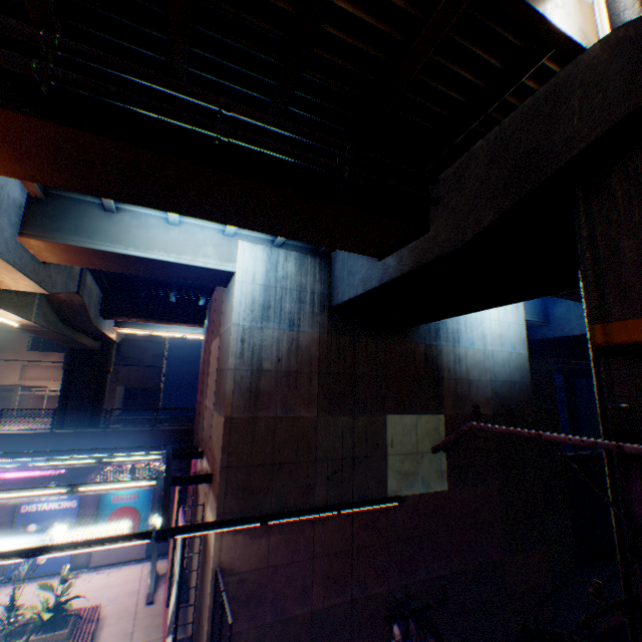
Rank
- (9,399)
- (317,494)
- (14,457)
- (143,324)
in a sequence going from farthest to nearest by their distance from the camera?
1. (9,399)
2. (143,324)
3. (14,457)
4. (317,494)

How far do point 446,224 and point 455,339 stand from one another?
8.93 meters

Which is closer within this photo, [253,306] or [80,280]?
[253,306]

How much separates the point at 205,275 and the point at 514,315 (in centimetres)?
1541

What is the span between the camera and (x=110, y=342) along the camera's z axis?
27406 mm

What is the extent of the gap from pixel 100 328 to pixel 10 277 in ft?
34.9

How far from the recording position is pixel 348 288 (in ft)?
36.9

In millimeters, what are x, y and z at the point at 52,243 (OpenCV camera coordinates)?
(-7680, -2225, 9188)

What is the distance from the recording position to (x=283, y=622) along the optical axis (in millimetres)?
9906

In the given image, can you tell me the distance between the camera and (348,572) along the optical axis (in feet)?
36.1

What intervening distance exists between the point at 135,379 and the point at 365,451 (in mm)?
34458

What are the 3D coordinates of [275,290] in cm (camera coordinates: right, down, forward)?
(-165, -111, 1162)

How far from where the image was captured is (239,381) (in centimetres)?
1055

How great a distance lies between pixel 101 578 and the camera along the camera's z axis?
16.6 meters

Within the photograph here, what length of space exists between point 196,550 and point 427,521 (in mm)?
9483

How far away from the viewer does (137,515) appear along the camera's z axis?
18.4 metres

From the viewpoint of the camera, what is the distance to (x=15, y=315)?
40.6ft

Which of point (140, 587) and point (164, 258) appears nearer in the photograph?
point (164, 258)

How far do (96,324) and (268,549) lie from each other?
1552 cm

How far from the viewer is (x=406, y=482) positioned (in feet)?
41.2

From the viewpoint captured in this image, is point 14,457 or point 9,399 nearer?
point 14,457

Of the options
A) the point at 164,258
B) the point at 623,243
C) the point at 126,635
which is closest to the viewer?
the point at 623,243

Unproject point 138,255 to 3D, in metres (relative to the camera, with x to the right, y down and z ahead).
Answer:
(-5.66, -2.04, 9.98)
